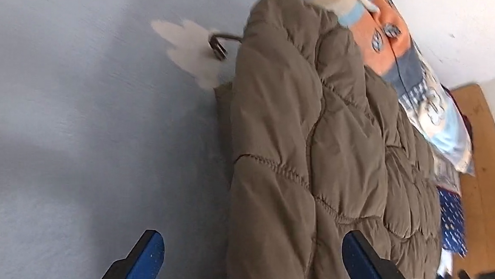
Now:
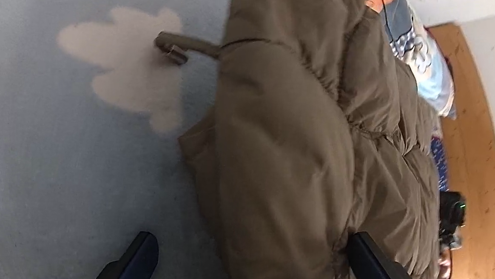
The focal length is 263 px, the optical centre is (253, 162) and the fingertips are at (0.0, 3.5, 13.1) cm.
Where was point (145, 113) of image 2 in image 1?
[194, 75]
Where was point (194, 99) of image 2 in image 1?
[226, 79]
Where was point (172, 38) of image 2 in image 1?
[216, 38]
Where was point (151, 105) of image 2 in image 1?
[198, 72]
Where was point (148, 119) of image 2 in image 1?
[195, 78]
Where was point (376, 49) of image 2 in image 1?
[343, 44]
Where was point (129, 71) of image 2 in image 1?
[189, 51]
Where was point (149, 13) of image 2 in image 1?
[204, 28]
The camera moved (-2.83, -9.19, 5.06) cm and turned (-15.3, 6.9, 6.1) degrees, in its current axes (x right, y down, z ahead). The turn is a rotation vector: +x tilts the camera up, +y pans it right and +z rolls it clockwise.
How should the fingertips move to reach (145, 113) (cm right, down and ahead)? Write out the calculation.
In image 1: (194, 75)
Lens distortion: small
Corrected for the turn = (194, 75) rotated by (15.3, -6.9, -6.1) degrees = (134, -8)
Parallax in y = -8 - 113 = -121 px
Pixels from centre = -8 - 162 = -170 px
Depth = (focal length * move down - pixels from centre * move ahead) / parallax = (263 * (-9.19) - (-170) * 5.06) / (-121) = (-2416.97 - (-860.2)) / (-121) = -1556.77 / (-121) = 12.9 cm
Right of the camera: about -5.8 cm
Down from the camera: about -2.6 cm
From the fingertips = (right, down, depth) - fingertips = (-5.8, -2.6, 12.9) - (0.0, 3.5, 13.1) = (-5.8, -6.1, -0.2) cm
Would the fingertips close on that exact spot? no
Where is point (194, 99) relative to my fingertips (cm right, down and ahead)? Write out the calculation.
In image 1: (226, 79)
Lens distortion: small
Corrected for the turn = (226, 79) rotated by (15.3, -6.9, -6.1) degrees = (173, -5)
Parallax in y = -5 - 99 = -104 px
Pixels from centre = -5 - 162 = -167 px
Depth = (focal length * move down - pixels from centre * move ahead) / parallax = (263 * (-9.19) - (-167) * 5.06) / (-104) = (-2416.97 - (-845.02)) / (-104) = -1571.95 / (-104) = 15.1 cm
Right of the camera: about -3.5 cm
Down from the camera: about -3.8 cm
From the fingertips = (right, down, depth) - fingertips = (-3.5, -3.8, 15.1) - (0.0, 3.5, 13.1) = (-3.5, -7.3, 2.0) cm
Would the fingertips close on that exact spot? no
